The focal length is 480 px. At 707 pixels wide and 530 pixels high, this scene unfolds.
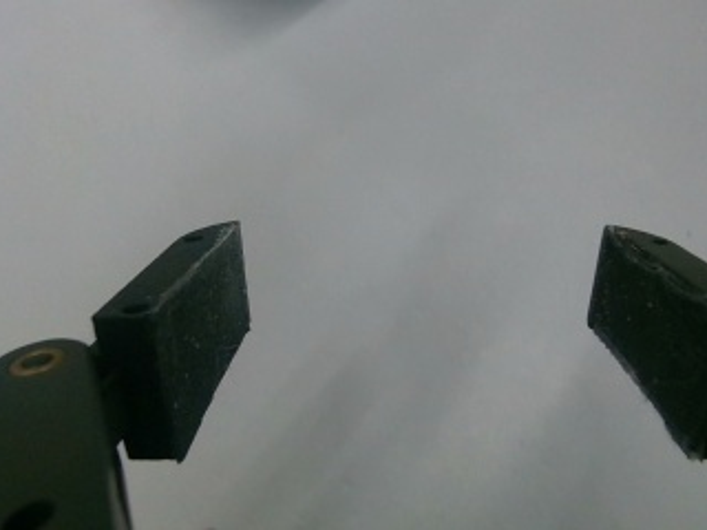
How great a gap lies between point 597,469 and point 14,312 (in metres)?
0.215

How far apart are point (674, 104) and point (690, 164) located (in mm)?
32

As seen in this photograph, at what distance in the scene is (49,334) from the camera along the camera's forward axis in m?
0.183

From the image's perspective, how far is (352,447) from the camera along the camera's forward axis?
157 mm

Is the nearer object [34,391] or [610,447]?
[34,391]

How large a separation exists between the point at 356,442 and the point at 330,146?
0.394 ft

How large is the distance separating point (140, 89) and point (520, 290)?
192mm

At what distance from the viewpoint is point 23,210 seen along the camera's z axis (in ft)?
0.677

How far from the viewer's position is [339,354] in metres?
0.170

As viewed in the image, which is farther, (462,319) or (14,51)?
(14,51)

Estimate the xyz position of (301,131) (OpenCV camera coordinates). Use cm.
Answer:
(-2.2, -5.8, 21.0)

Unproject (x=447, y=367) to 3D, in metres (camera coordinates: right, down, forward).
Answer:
(0.033, 0.036, 0.164)

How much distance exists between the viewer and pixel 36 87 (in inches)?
9.18

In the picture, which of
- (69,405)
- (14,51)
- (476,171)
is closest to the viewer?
(69,405)

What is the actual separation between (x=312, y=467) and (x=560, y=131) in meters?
0.166

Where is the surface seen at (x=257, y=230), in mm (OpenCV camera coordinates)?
(-38, -14, 193)

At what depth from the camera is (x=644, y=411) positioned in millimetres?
152

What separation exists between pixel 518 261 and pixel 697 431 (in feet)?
0.361

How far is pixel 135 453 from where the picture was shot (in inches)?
3.09

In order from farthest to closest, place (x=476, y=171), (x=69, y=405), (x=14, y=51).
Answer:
1. (x=14, y=51)
2. (x=476, y=171)
3. (x=69, y=405)

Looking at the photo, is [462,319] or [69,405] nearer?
[69,405]

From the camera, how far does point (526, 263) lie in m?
0.177

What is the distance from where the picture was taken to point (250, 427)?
6.39 inches
